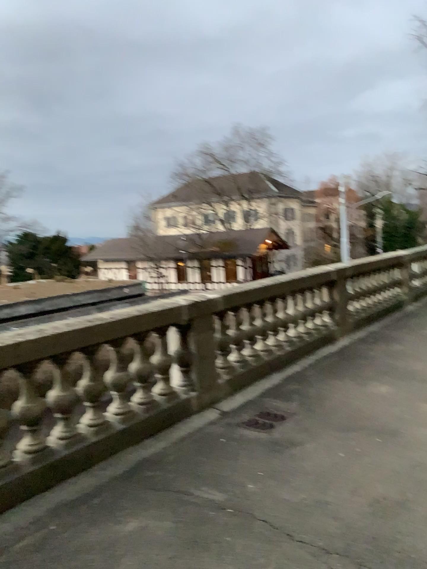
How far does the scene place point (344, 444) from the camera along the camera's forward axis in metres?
3.53

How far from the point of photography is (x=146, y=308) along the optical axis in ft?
12.9

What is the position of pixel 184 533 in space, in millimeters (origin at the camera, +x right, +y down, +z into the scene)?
(-154, 1409, 2598)

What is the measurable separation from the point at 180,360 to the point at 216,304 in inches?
25.4

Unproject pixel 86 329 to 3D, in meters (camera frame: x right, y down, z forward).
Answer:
(-0.91, 0.37, 3.41)

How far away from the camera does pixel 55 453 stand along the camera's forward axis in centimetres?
330

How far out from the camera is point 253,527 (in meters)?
2.59

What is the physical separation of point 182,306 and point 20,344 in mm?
1538

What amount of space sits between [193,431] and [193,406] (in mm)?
350

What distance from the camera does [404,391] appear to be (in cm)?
459

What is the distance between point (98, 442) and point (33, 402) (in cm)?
64

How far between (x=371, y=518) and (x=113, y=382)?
205 centimetres

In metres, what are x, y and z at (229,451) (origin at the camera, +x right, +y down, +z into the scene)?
(0.13, 1.33, 3.62)

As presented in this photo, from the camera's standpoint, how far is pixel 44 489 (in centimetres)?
318

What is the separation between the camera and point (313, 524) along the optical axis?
8.39 feet

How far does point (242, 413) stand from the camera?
4.46m

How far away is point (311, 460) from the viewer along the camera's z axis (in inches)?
131
